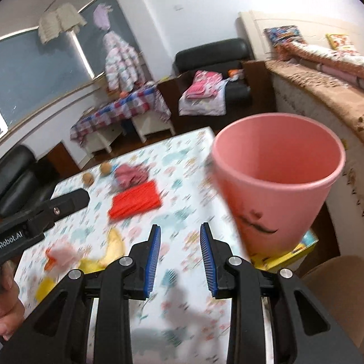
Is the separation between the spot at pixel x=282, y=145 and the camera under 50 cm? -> yes
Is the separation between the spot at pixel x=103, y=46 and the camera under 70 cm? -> no
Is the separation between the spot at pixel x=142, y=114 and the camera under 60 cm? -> no
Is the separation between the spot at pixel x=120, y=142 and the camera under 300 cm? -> yes
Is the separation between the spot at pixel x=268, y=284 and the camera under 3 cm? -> no
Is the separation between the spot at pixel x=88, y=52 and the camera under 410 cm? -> yes
